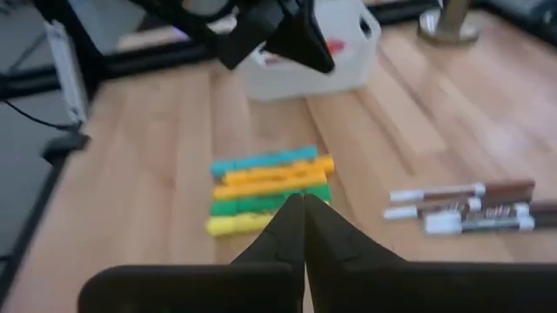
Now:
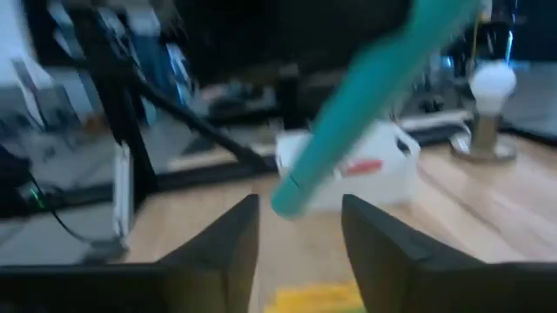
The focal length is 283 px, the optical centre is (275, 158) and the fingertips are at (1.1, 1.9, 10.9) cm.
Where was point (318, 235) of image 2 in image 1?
[276, 123]
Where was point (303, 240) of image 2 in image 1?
[261, 128]
